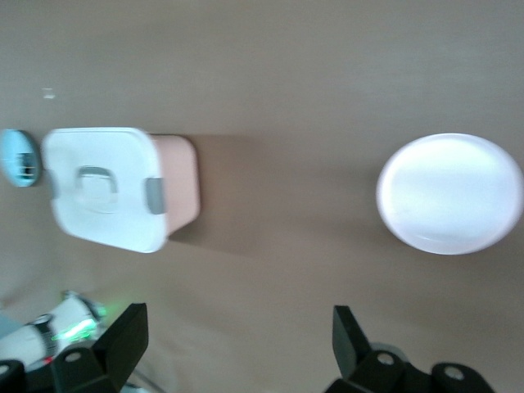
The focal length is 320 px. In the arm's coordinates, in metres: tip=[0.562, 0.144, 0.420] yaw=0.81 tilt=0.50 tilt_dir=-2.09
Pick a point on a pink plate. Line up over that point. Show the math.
Pink plate: at (450, 195)
Going straight down, the gripper lands at: (374, 180)
Gap right in the image ≈ 0.113 m
Gap up in the image ≈ -0.013 m
Image right, in the arm's axes = (cos(yaw), sin(yaw)) = (cos(0.81), sin(0.81)) = (0.689, 0.724)
Image up, in the arm's axes = (-sin(yaw), cos(yaw)) = (-0.724, 0.689)
Move = gap right × image right + gap up × image up = 0.113 × (0.689, 0.724) + (-0.013) × (-0.724, 0.689) = (0.087, 0.073) m
Goal = tip + move = (0.562, 0.144) + (0.087, 0.073) = (0.649, 0.217) m
Distance to move = √(0.087² + 0.073²) = 0.114 m
Lined up before moving (within 0.02 m)? 0.114 ≥ 0.02, so no
